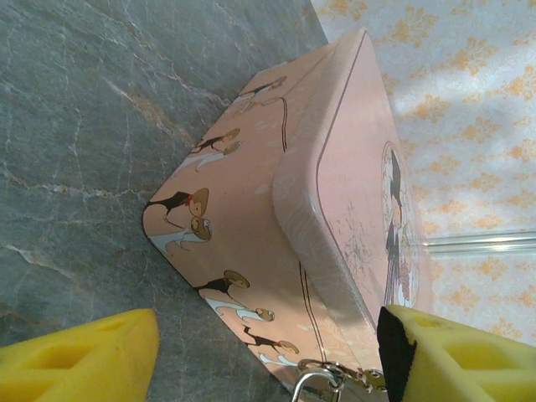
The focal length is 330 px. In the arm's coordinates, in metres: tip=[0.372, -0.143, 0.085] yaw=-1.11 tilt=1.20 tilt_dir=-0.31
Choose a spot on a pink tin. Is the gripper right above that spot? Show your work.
Pink tin: at (286, 218)
Spot straight below the gripper: (109, 316)
Gap right in the picture ≈ 0.009 m
Gap up in the picture ≈ 0.032 m
Picture right, in the arm's axes = (cos(yaw), sin(yaw)) = (cos(-1.11), sin(-1.11)) = (0.445, -0.896)
Picture up, in the arm's axes = (-sin(yaw), cos(yaw)) = (0.896, 0.445)
Move = gap right × picture right + gap up × picture up = 0.009 × (0.445, -0.896) + 0.032 × (0.896, 0.445) = (0.033, 0.006) m
New position = tip + move = (0.372, -0.143) + (0.033, 0.006) = (0.405, -0.137) m
Length of the move = √(0.033² + 0.006²) = 0.034 m
Lined up (within 0.02 m)? 0.034 ≥ 0.02, so no
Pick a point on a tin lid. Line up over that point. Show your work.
Tin lid: at (347, 213)
Spot straight below the gripper: (109, 316)
Gap right in the picture ≈ 0.038 m
Gap up in the picture ≈ 0.038 m
Picture right, in the arm's axes = (cos(yaw), sin(yaw)) = (cos(-1.11), sin(-1.11)) = (0.445, -0.896)
Picture up, in the arm's axes = (-sin(yaw), cos(yaw)) = (0.896, 0.445)
Move = gap right × picture right + gap up × picture up = 0.038 × (0.445, -0.896) + 0.038 × (0.896, 0.445) = (0.051, -0.017) m
New position = tip + move = (0.372, -0.143) + (0.051, -0.017) = (0.423, -0.160) m
Length of the move = √(0.051² + (-0.017)²) = 0.054 m
Lined up before the move (within 0.02 m)? 0.054 ≥ 0.02, so no
